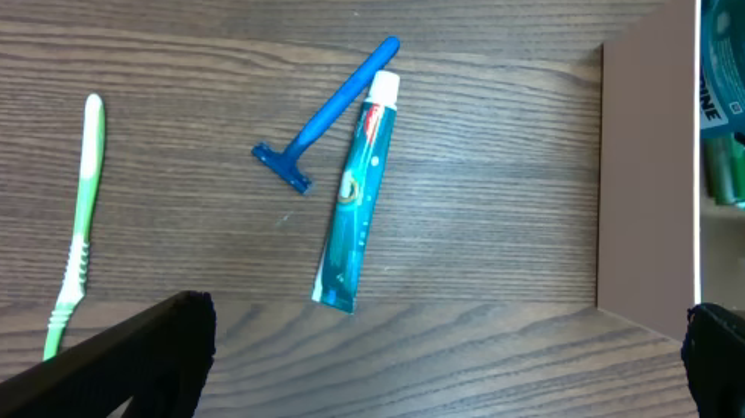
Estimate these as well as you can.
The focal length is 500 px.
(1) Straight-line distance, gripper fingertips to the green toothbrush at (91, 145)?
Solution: 28.0 cm
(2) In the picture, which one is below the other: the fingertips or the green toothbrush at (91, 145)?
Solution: the fingertips
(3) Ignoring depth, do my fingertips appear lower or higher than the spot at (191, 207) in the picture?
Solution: lower
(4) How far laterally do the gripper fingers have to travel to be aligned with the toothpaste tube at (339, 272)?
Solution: left by 6.2 cm
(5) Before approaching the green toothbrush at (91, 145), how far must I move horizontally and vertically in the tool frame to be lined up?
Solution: left by 20.5 cm / down by 5.2 cm
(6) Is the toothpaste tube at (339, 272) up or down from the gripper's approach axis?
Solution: down
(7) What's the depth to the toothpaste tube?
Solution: 28.5 cm
